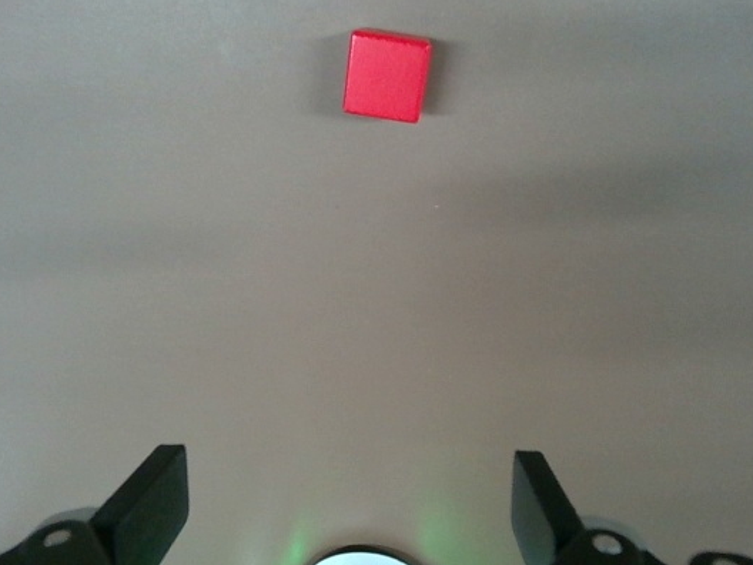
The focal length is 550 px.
- forward distance from fingertips along the tool axis to the red block: 0.20 metres
- the red block left-right relation to gripper: right
